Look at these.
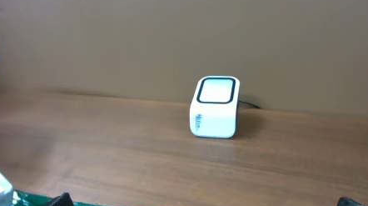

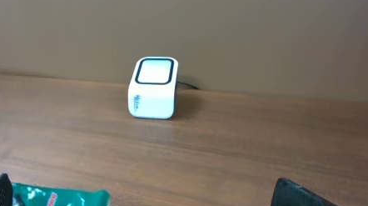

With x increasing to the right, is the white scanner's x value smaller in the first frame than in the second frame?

no

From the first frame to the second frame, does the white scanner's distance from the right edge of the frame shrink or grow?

grow

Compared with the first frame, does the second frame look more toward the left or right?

right

